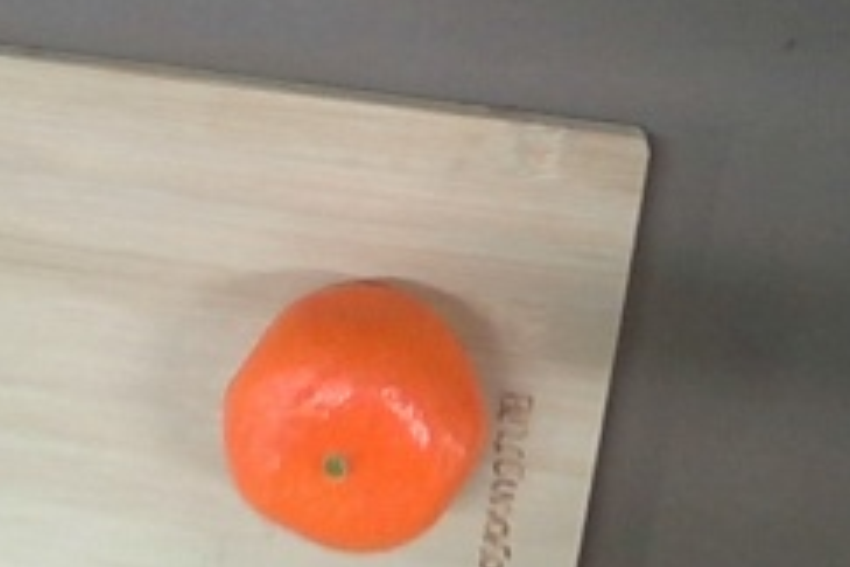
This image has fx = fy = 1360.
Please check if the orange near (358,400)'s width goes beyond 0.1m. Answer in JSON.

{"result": false}

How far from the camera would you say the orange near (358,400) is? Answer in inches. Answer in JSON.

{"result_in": 14.3}

